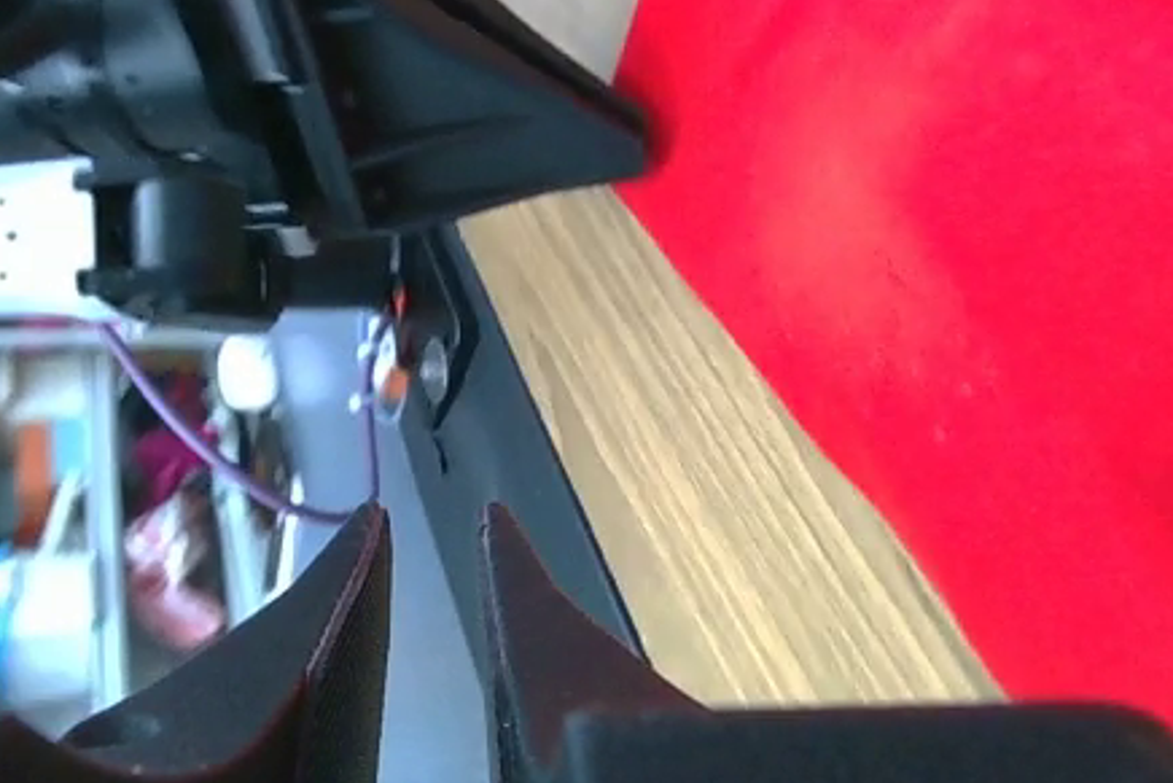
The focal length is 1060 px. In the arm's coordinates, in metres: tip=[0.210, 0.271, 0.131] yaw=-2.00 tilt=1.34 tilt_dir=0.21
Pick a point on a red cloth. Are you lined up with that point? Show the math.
Red cloth: at (977, 52)
Going straight down, the gripper lands at: (1024, 489)
Error right in the picture ≈ -0.005 m
Error up in the picture ≈ 0.081 m
Picture right, in the arm's axes = (cos(yaw), sin(yaw)) = (cos(-2.00), sin(-2.00)) = (-0.416, -0.909)
Picture up, in the arm's axes = (-sin(yaw), cos(yaw)) = (0.909, -0.416)
Move = error right × picture right + error up × picture up = -0.005 × (-0.416, -0.909) + 0.081 × (0.909, -0.416) = (0.076, -0.029) m
Goal = tip + move = (0.210, 0.271) + (0.076, -0.029) = (0.286, 0.242) m
Length of the move = √(0.076² + (-0.029)²) = 0.081 m
Lined up (within 0.02 m)? 0.081 ≥ 0.02, so no
